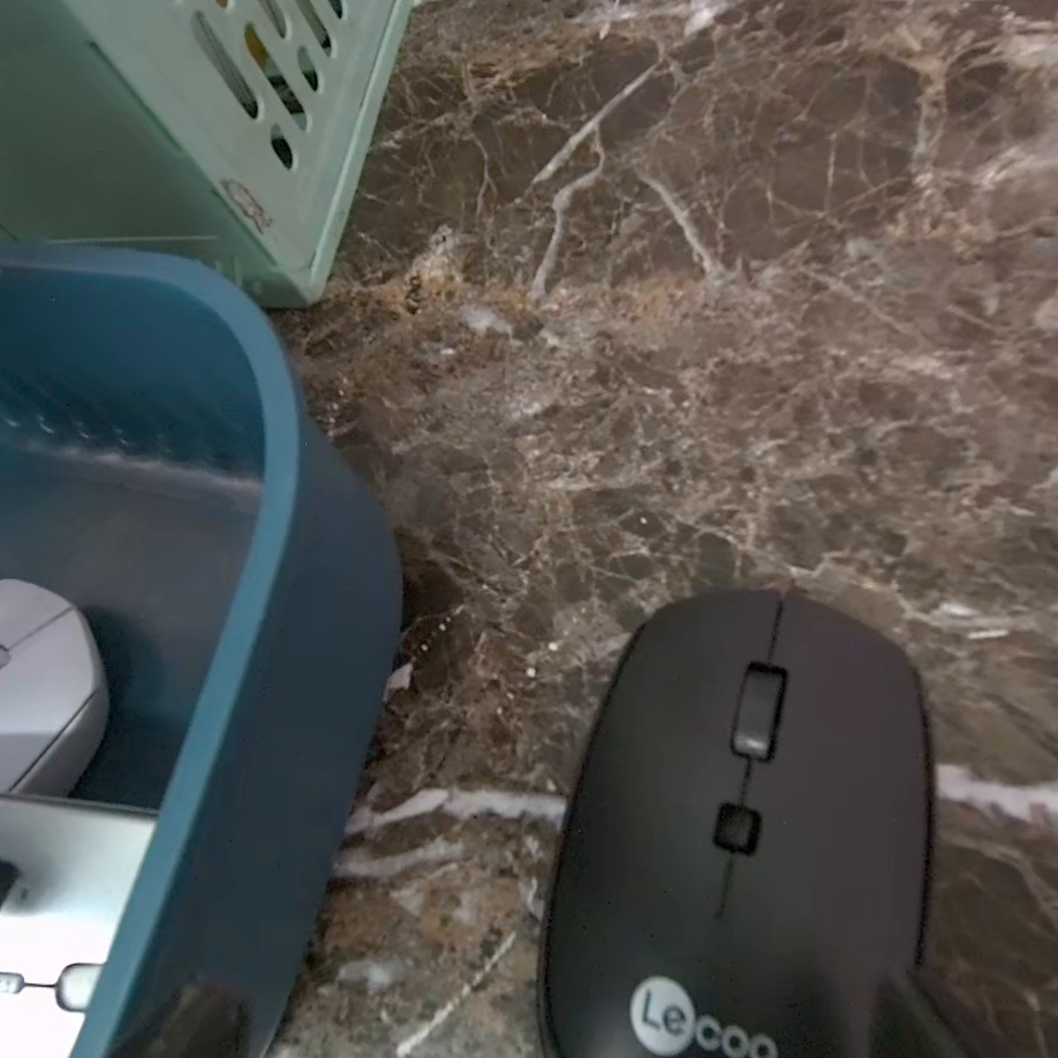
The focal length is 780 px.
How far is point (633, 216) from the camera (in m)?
0.196
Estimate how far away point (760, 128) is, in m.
0.192
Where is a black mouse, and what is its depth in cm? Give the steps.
Position in the image: (741, 874)
Opposite edges: (553, 877), (918, 955)
Size in pixels = √((918 - 553)² + (955 - 877)²) = 373 px
Real size ≈ 5.5 cm
Depth = focal length · real size / size in pixels = 780 · 5.5 / 373 = 11.5 cm
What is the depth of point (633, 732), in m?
0.133
